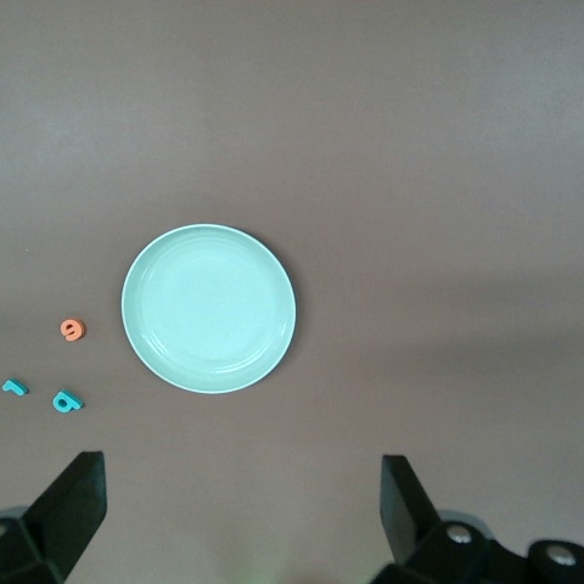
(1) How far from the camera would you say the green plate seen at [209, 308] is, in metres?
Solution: 0.554 metres
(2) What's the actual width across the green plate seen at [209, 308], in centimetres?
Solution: 19.9 centimetres
